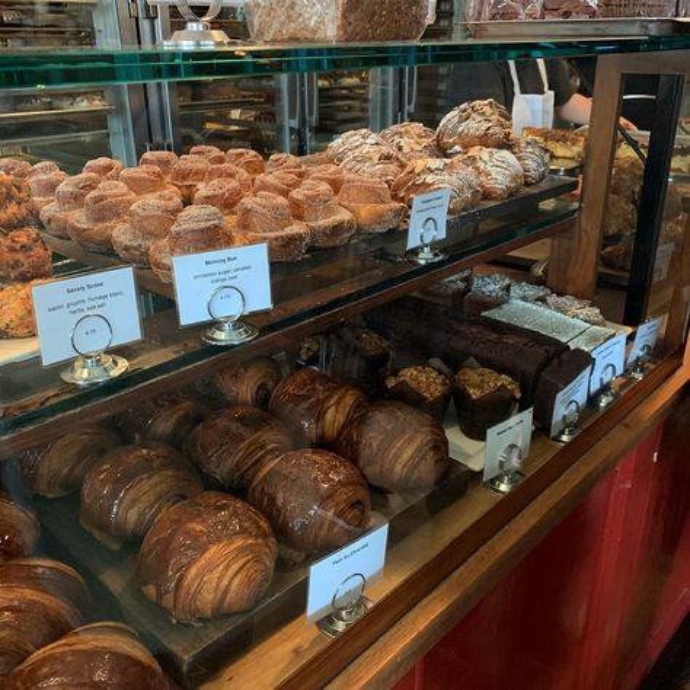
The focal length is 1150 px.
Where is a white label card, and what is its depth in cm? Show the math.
Position in the image: (86, 315)
Opposite edges: (38, 334), (136, 294)
Apparent span = sqrt((136 - 38)**2 + (334 - 294)**2) = 106 px
Actual span ~ 8.3 cm
Distance from the camera = focal length * actual span / apparent span = 1150 * 8.3 / 106 = 90.0 cm
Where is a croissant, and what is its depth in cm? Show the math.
Position in the image: (207, 558)
Opposite edges: (141, 585), (271, 532)
Apparent span = sqrt((271 - 141)**2 + (585 - 532)**2) = 140 px
Actual span ~ 12.1 cm
Distance from the camera = focal length * actual span / apparent span = 1150 * 12.1 / 140 = 99.4 cm
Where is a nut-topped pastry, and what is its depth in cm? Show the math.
Position in the image: (438, 181)
Opposite edges: (396, 178), (481, 191)
Apparent span = sqrt((481 - 396)**2 + (191 - 178)**2) = 86 px
Actual span ~ 10.1 cm
Distance from the camera = focal length * actual span / apparent span = 1150 * 10.1 / 86 = 135.1 cm
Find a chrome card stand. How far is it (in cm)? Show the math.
Position in the image: (93, 353)
Opposite edges: (92, 385), (93, 315)
Apparent span = sqrt((93 - 92)**2 + (385 - 315)**2) = 70 px
Actual span ~ 5.6 cm
Distance from the camera = focal length * actual span / apparent span = 1150 * 5.6 / 70 = 92.0 cm
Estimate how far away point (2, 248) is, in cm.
101.8
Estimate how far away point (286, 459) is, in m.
1.116
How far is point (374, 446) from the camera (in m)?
1.182
